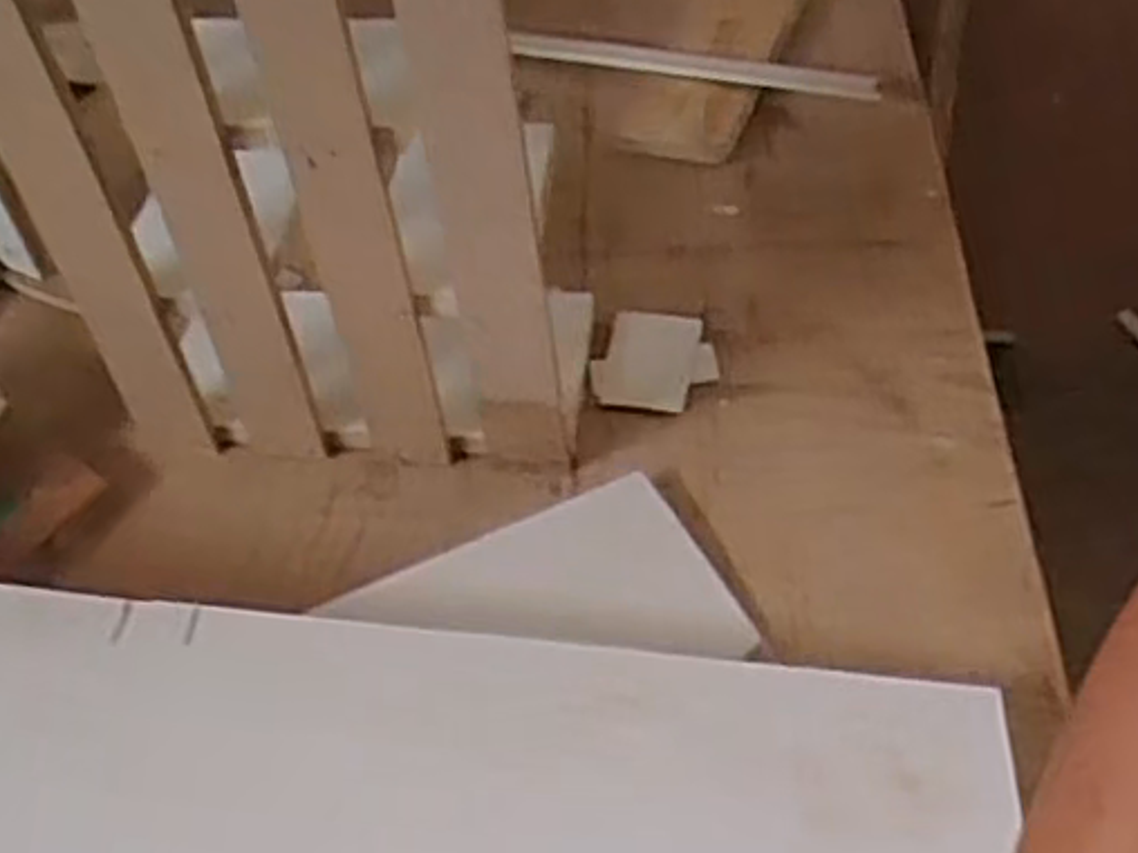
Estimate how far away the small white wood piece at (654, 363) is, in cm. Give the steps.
Opposite edges: (589, 367), (719, 367)
True span ≈ 8.3 cm
Span in the image = 719 - 589 = 130 px
Focal length ≈ 1310 px
Distance from the camera = focal length × true span / span in the image = 1310 × 8.3 / 130 = 83.6 cm
